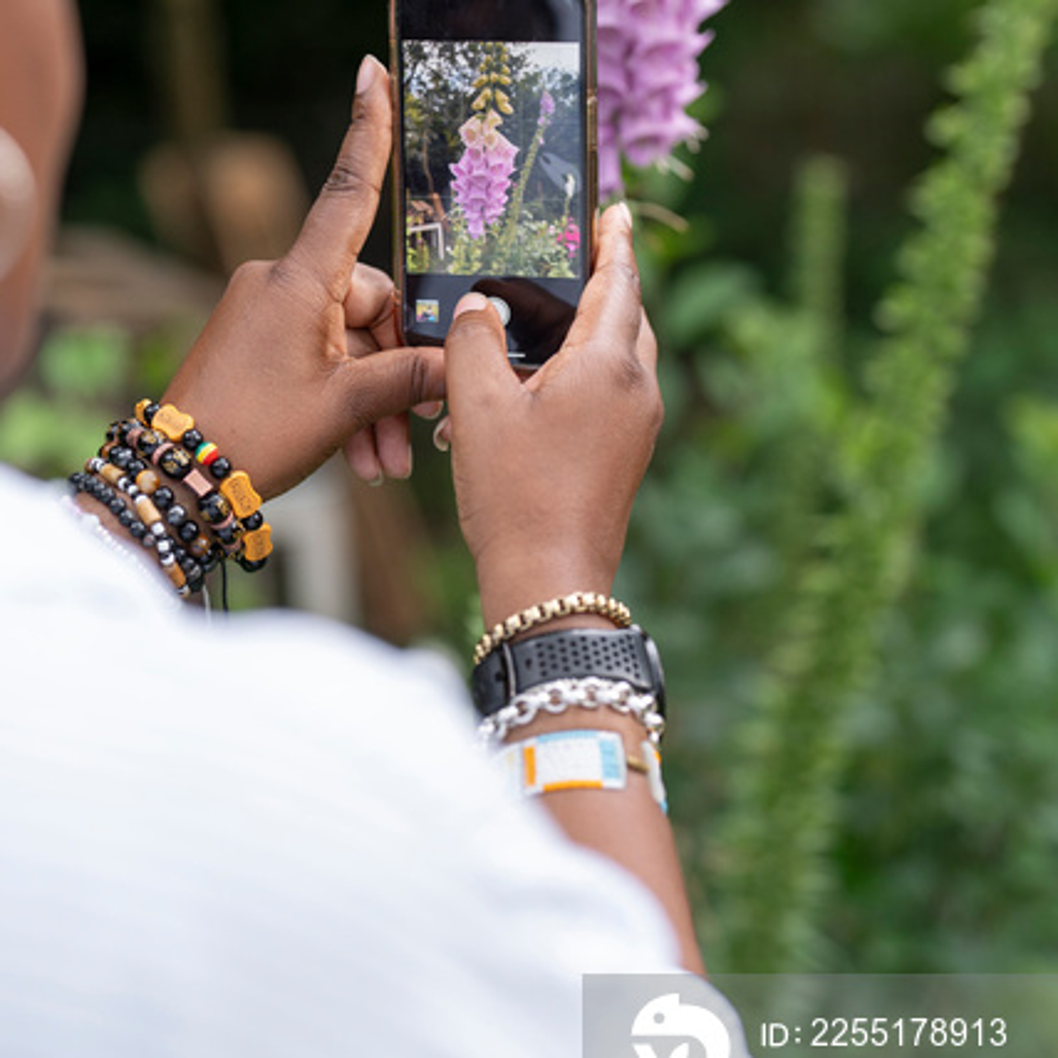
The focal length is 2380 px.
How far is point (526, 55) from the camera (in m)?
0.86
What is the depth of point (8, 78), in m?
0.66
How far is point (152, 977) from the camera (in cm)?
57.5
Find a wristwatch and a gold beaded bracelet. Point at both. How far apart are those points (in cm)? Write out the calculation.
Wristwatch: pixel (568, 665), depth ≈ 74.5 cm
Gold beaded bracelet: pixel (551, 613), depth ≈ 75.6 cm
Gap in the image plane ≈ 1.6 cm
Depth gap = 75.6 − 74.5 = 1.1 cm
Distance = √(gap in the image plane² + depth gap²) = √(1.6² + 1.1²) = 1.9 cm
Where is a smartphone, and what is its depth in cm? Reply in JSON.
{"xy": [494, 147], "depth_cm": 87.5}
